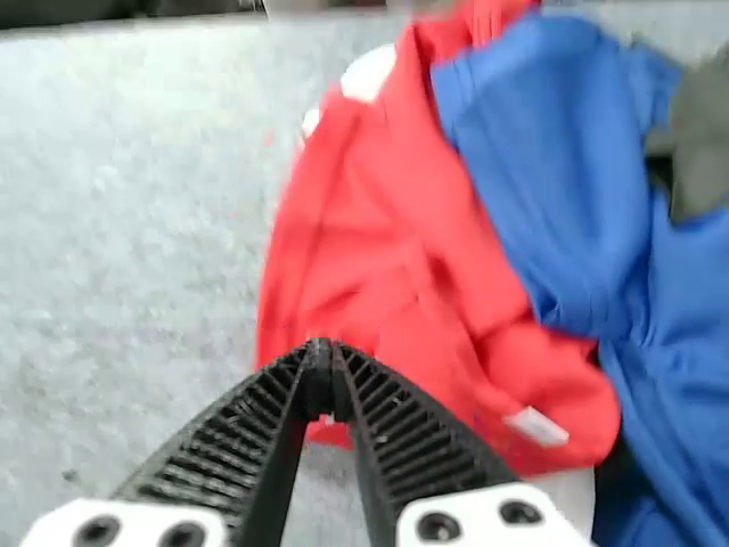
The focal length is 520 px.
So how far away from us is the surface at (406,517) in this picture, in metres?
0.070 m
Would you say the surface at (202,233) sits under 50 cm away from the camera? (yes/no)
Yes
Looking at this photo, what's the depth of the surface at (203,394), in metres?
0.258 m
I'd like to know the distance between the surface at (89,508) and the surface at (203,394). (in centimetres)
19.2 cm
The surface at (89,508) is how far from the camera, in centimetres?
7.2 cm
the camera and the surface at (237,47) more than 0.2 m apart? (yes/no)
Yes
